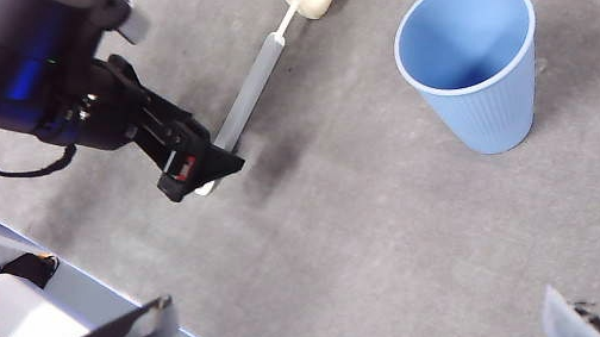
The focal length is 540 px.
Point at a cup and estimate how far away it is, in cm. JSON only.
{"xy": [464, 42], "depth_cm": 36.3}
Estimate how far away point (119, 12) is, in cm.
34.7
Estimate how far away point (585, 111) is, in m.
0.38
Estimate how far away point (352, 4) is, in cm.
50.2
